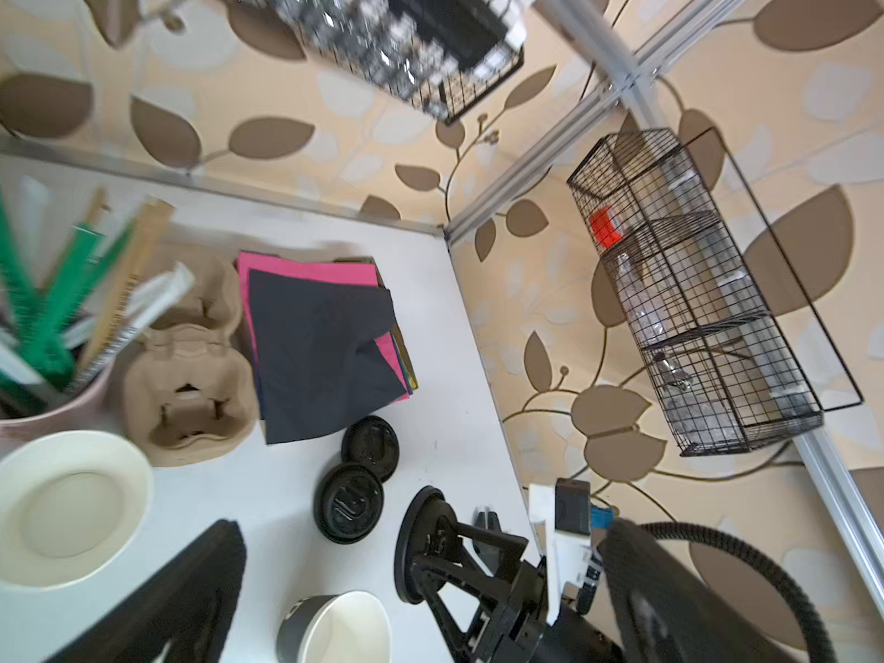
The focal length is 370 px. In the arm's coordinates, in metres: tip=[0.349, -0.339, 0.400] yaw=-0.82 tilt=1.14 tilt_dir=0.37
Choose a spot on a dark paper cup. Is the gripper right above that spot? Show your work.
Dark paper cup: pixel (337, 629)
Going straight down, the gripper lands at: (164, 566)
Offset right in the picture ≈ 0.166 m
Offset up in the picture ≈ -0.054 m
Picture right, in the arm's axes = (cos(yaw), sin(yaw)) = (cos(-0.82), sin(-0.82)) = (0.682, -0.731)
Picture up, in the arm's axes = (-sin(yaw), cos(yaw)) = (0.731, 0.682)
Move = offset right × picture right + offset up × picture up = 0.166 × (0.682, -0.731) + (-0.054) × (0.731, 0.682) = (0.074, -0.158) m
Goal = tip + move = (0.349, -0.339) + (0.074, -0.158) = (0.423, -0.497) m
Length of the move = √(0.074² + (-0.158)²) = 0.174 m
Lined up (within 0.02 m)? 0.174 ≥ 0.02, so no
